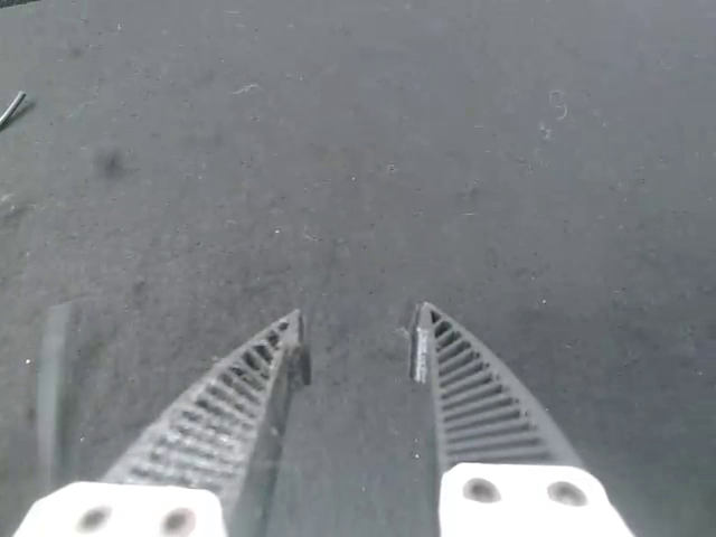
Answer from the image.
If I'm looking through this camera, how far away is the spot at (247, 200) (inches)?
9.8 inches.
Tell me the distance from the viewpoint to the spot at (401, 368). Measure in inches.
7.9 inches.
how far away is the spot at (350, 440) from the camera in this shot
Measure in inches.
7.5 inches.
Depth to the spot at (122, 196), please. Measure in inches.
10.1 inches.
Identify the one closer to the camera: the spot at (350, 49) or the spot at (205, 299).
The spot at (205, 299).
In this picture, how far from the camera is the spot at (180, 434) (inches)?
3.6 inches.
